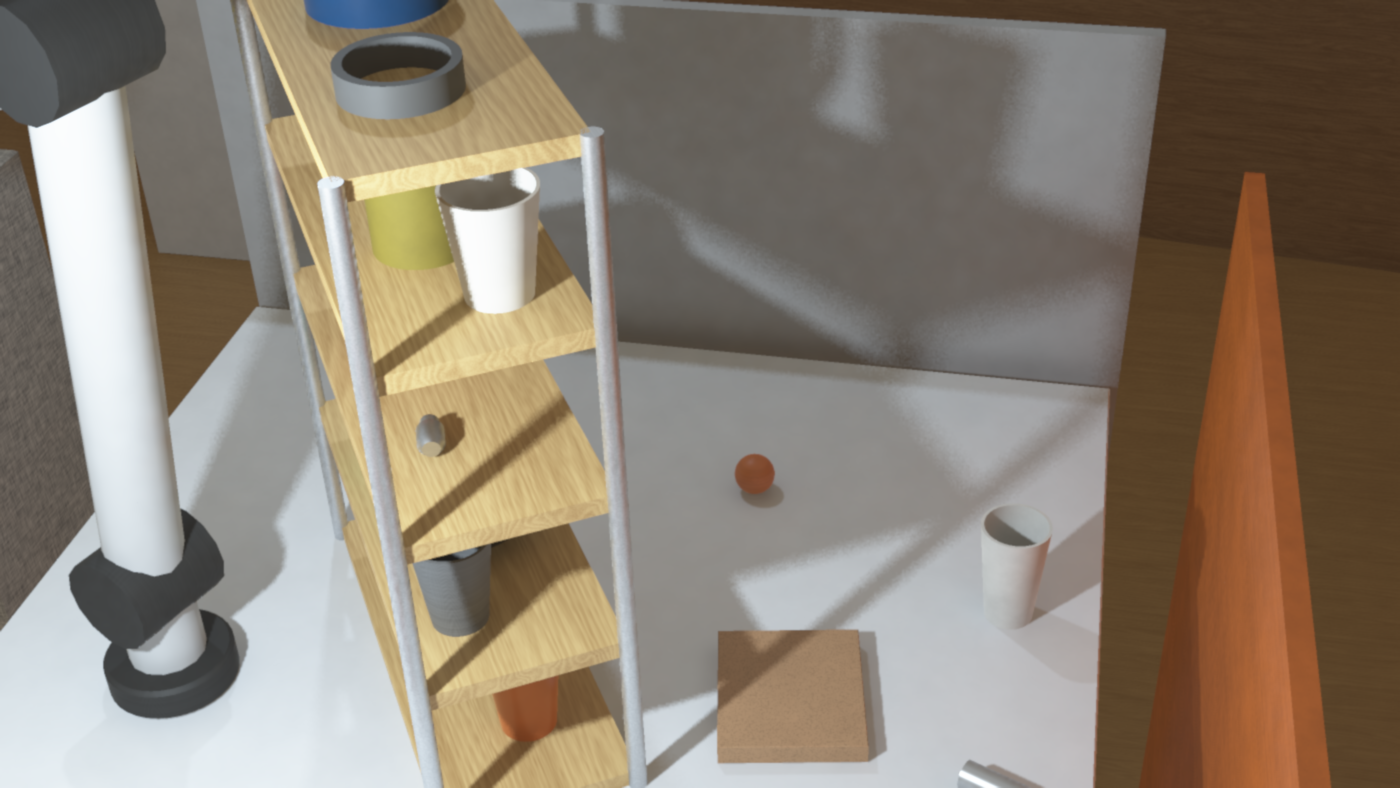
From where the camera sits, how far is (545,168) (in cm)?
200.0

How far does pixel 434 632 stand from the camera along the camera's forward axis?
4.677 feet

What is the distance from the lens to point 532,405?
1.422m

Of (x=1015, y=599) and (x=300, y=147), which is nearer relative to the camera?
(x=300, y=147)

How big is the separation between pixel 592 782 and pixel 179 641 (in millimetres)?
408

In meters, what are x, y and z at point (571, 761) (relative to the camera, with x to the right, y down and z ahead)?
(-0.113, 0.322, 1.510)

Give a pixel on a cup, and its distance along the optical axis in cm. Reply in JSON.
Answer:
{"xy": [493, 237], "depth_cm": 120.7}

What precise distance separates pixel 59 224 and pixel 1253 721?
0.990 meters

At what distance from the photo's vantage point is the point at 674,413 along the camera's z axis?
1.960 metres

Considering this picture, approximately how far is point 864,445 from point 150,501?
30.79 inches

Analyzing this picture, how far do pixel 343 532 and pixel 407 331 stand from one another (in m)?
0.594

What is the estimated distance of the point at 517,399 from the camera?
1430 millimetres

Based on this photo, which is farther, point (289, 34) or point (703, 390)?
point (703, 390)

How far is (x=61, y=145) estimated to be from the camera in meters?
1.235

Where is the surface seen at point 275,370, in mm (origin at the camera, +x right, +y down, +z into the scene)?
(-507, -28, 2055)

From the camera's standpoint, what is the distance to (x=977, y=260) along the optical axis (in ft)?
6.393

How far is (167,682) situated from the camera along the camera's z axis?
5.177 feet
